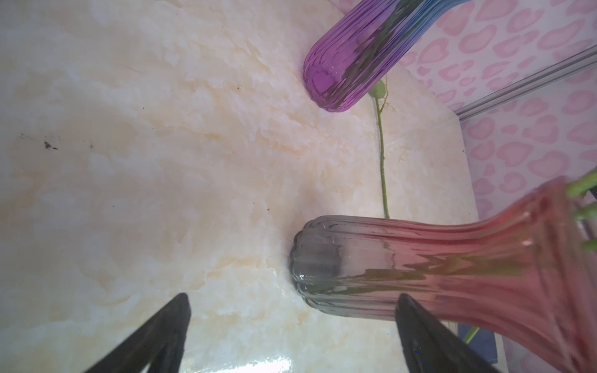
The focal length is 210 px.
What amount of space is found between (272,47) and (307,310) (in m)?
0.347

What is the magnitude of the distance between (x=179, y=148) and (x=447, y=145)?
0.698 m

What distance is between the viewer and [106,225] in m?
0.172

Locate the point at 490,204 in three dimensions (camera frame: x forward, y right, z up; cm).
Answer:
(64.0, 61.5, -5.2)

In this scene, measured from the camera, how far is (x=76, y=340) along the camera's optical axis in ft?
0.490

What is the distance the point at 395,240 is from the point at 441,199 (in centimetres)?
45.0

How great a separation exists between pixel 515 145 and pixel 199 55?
863mm

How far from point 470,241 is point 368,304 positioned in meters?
0.088

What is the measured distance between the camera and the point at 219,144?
0.783ft

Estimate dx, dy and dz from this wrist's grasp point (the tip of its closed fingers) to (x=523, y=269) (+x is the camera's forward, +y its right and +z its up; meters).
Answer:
(0.001, 0.107, 0.016)

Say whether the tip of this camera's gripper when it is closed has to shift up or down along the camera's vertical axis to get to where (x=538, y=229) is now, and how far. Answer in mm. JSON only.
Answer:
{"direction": "up", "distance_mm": 33}

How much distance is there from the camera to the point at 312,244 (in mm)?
225

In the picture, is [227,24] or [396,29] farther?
[227,24]

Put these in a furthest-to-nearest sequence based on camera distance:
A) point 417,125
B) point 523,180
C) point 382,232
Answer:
point 523,180
point 417,125
point 382,232

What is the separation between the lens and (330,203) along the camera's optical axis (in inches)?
12.18

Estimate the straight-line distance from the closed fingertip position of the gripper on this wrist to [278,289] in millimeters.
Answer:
156

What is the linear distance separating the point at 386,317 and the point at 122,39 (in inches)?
13.60

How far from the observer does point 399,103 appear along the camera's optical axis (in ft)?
1.643

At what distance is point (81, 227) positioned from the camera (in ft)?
0.537

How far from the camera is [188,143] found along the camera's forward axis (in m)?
0.220

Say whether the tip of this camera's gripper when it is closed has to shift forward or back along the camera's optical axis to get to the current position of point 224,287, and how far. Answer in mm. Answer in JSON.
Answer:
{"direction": "forward", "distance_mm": 114}

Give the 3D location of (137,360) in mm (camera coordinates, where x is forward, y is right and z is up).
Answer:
(63, -46, -49)

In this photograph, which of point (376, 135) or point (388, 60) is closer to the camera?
point (388, 60)

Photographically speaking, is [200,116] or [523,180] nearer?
[200,116]

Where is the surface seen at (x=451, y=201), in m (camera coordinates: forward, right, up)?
(0.536, 0.414, -0.037)

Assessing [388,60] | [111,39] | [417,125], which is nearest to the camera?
[111,39]

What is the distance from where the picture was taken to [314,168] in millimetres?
308
